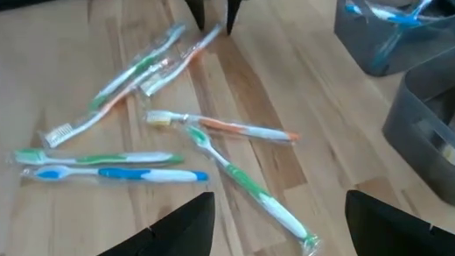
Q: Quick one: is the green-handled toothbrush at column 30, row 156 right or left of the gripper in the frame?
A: left
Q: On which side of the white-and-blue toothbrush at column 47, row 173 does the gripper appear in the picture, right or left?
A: right
